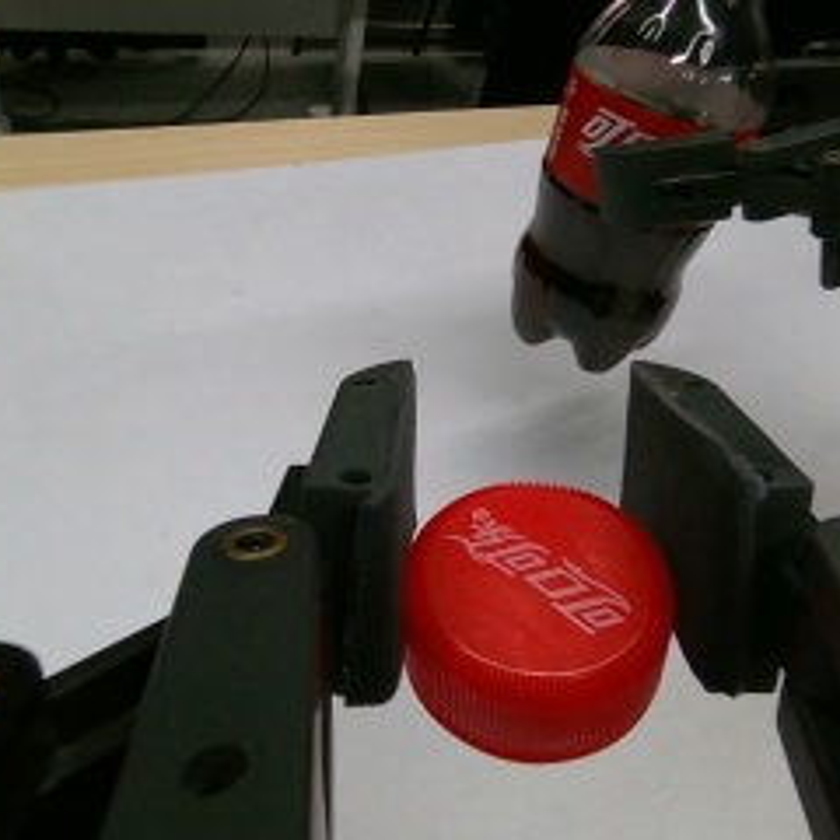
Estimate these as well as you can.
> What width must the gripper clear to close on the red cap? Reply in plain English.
Width-wise, the red cap comes in at 2.9cm.
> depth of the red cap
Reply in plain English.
Seen from the camera, the red cap lies at a depth of 8.0cm.
